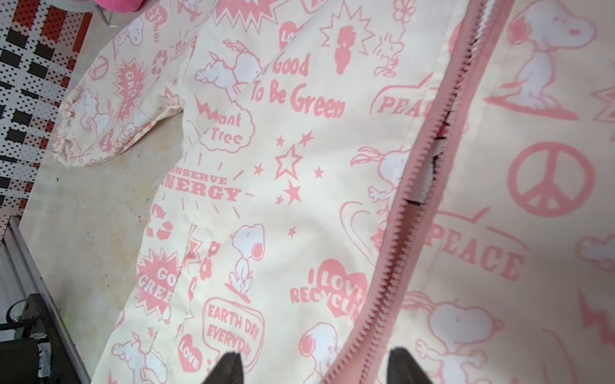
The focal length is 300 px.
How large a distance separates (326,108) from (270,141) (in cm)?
4.7

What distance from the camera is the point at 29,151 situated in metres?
0.55

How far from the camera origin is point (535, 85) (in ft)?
0.45

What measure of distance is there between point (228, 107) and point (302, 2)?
0.09 metres

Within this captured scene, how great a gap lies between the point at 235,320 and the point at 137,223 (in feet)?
0.59

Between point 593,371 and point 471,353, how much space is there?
0.04 m

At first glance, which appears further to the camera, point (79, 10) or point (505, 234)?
point (79, 10)

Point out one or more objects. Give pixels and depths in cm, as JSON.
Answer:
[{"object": "zipper", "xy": [404, 201], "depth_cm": 15.9}, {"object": "teeth", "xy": [386, 266], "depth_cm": 16.0}]

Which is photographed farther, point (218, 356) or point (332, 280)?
point (218, 356)

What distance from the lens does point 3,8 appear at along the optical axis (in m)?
0.47

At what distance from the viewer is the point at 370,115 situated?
17.6 cm

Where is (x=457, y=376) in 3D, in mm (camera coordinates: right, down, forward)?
(69, 79, 136)

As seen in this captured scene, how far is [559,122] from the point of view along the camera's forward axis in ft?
0.42

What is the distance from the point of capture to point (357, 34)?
0.606ft

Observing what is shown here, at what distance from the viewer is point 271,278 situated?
0.20 metres

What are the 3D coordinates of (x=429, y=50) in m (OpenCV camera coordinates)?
(0.064, -0.069, 0.162)

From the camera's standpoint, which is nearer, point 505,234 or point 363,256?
point 505,234

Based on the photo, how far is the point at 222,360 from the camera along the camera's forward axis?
0.09 metres
